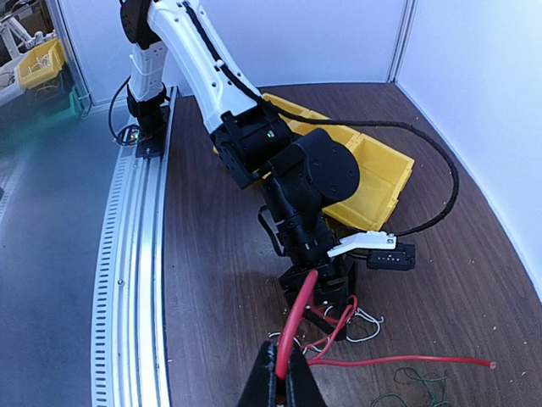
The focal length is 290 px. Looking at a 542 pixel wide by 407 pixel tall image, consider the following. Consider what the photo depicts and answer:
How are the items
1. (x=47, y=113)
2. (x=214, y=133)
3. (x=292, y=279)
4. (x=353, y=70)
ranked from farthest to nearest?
(x=353, y=70)
(x=47, y=113)
(x=214, y=133)
(x=292, y=279)

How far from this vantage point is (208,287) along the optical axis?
1.407 feet

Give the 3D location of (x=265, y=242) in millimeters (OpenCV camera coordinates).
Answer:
(-16, 68, 482)

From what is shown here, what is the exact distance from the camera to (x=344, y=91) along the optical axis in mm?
797

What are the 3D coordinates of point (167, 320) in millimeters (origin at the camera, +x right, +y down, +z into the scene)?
(-165, 180, 392)

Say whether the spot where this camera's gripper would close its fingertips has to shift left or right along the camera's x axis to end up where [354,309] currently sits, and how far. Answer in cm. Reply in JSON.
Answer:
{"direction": "right", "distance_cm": 10.2}

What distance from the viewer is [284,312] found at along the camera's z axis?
40.8 centimetres

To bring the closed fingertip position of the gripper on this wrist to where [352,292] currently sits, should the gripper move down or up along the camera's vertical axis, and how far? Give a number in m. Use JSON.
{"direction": "down", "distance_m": 0.066}

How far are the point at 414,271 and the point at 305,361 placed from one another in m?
0.445

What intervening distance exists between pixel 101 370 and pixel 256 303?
271 millimetres

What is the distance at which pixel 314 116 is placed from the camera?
57.8 cm

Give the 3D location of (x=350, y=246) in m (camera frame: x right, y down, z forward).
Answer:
(0.079, 0.047, 0.295)

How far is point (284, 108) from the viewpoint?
0.611 meters

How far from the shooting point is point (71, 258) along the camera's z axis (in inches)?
17.28

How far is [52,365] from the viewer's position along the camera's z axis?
31.5 cm

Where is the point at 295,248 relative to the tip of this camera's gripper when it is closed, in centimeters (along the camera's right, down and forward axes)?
(2.1, -0.3, 22.2)

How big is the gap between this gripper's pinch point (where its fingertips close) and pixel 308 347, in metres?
0.325

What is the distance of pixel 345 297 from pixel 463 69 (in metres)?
0.669

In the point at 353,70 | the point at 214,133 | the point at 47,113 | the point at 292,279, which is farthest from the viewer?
the point at 353,70

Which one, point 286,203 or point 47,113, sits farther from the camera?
point 47,113

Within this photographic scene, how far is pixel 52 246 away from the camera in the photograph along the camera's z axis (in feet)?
1.475

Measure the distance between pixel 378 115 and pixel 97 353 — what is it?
822mm

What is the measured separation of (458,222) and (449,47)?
47.7 cm

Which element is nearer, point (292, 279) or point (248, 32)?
point (292, 279)

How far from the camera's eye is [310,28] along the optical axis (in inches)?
28.68

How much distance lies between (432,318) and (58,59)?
3.420 ft

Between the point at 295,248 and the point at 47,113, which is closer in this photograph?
the point at 295,248
